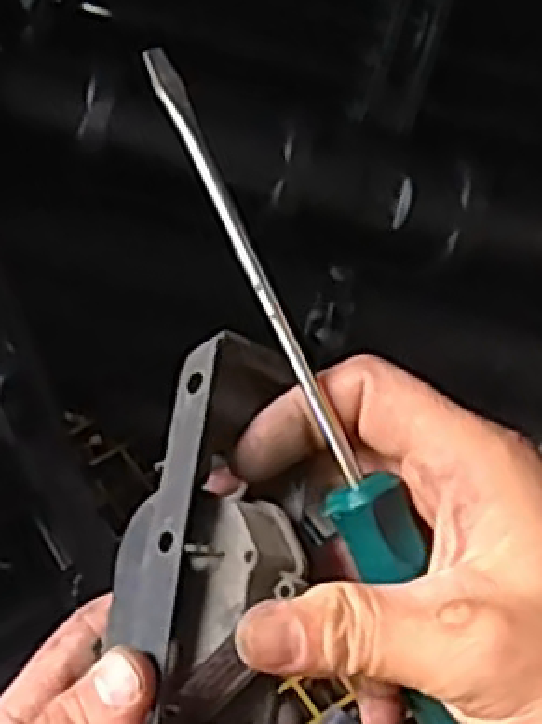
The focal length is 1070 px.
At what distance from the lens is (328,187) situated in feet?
2.961

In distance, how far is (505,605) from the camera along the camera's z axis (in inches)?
11.04

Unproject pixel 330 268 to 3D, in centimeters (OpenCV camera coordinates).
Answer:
(5.1, -8.2, 98.3)

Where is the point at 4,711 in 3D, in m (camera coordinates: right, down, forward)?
(-0.086, 0.113, 0.333)

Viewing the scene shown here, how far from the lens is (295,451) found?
1.078 feet

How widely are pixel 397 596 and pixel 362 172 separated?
661mm

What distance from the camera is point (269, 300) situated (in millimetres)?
326

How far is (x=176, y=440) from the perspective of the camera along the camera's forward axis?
0.321m

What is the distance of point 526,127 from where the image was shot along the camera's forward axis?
103.6 cm

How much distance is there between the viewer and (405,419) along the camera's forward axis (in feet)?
1.053

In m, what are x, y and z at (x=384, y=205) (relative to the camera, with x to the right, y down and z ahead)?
(0.091, -0.127, 0.914)

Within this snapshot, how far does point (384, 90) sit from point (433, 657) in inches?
30.52

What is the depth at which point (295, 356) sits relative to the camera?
326 mm

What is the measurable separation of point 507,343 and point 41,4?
52.7cm

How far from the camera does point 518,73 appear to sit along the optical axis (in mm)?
1025
